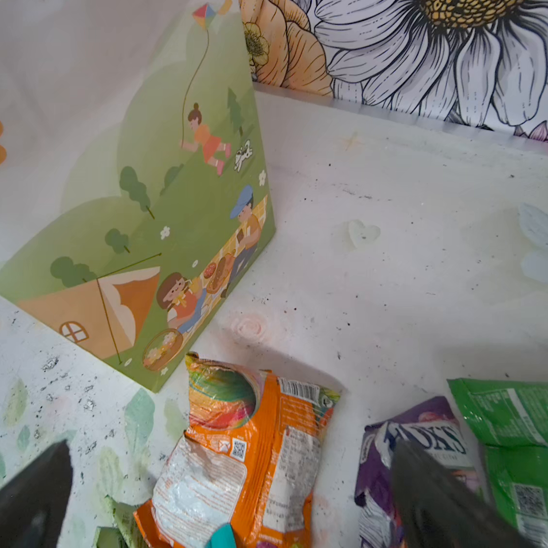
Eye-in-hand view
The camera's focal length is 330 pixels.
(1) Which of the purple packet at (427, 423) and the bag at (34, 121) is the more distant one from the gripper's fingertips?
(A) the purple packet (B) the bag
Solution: A
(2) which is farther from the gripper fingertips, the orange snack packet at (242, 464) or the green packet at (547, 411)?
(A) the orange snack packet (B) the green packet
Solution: B
